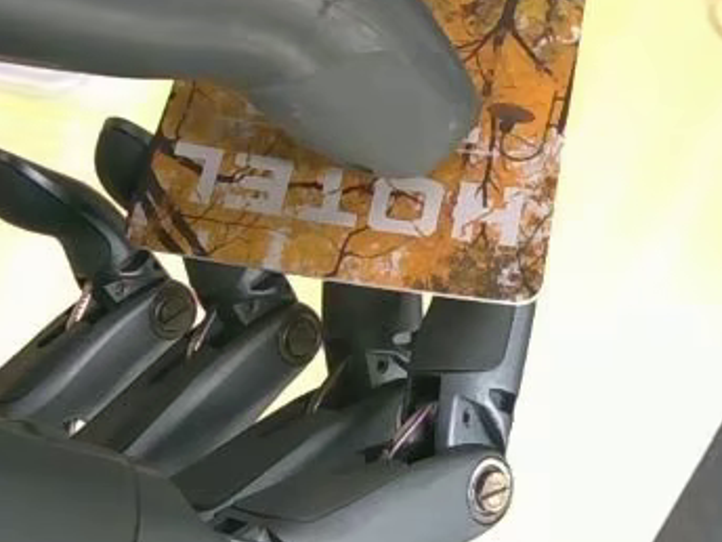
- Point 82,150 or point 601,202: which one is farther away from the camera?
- point 601,202
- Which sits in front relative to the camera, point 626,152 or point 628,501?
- point 626,152
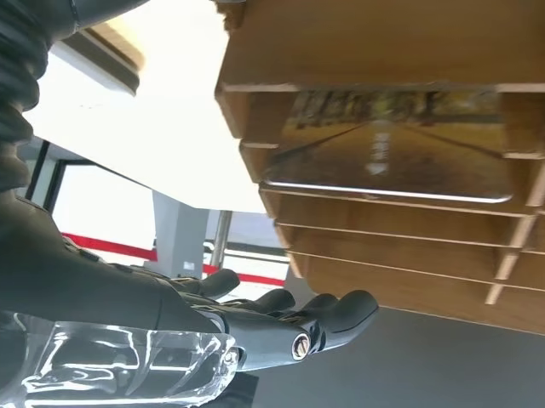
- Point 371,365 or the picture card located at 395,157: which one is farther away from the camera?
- point 371,365
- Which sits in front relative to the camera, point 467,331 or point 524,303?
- point 524,303
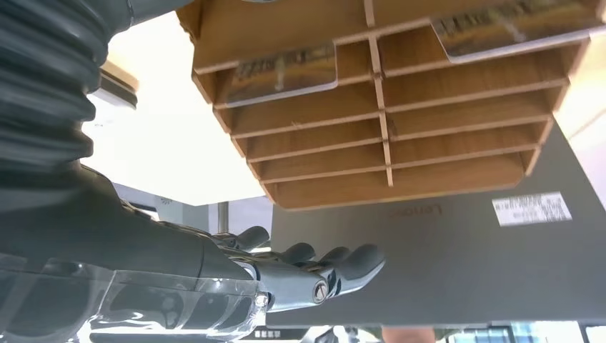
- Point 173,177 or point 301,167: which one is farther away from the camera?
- point 173,177
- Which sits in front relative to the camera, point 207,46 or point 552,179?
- point 207,46
